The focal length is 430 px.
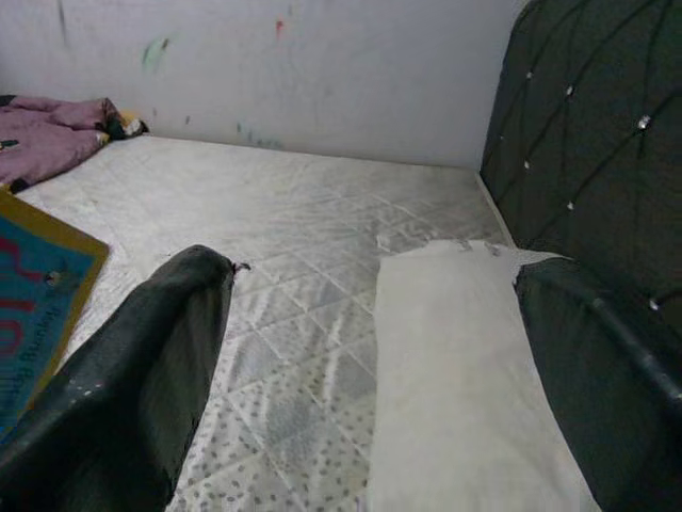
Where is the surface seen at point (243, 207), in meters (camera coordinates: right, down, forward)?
(-0.248, -0.113, 1.105)

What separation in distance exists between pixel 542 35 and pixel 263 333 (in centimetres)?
91.0

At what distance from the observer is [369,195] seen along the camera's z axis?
4.017 feet

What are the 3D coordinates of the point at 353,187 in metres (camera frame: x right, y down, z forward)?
(0.035, -0.188, 1.272)

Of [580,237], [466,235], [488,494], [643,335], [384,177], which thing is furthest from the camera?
[384,177]

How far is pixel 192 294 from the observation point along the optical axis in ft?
0.249

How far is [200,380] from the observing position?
0.085 meters

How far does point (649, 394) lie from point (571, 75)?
3.032 feet

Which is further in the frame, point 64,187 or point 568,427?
point 64,187

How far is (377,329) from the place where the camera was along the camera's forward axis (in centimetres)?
69.0

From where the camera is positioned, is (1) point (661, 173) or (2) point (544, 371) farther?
(1) point (661, 173)

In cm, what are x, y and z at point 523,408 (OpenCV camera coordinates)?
(16.8, 14.3, 40.1)

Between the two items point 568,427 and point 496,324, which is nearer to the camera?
point 568,427

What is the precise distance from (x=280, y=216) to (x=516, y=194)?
57.2cm

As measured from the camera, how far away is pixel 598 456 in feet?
0.246

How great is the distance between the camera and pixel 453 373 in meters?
0.461

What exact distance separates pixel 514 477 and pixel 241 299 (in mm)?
537

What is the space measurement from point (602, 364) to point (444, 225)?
41.14 inches

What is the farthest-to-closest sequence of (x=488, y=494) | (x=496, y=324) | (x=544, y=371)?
1. (x=496, y=324)
2. (x=488, y=494)
3. (x=544, y=371)

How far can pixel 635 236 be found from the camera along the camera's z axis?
22.65 inches

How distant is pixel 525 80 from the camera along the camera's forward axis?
107.1 cm

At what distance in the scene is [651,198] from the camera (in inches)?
21.85

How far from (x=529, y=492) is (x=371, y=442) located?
0.238 meters
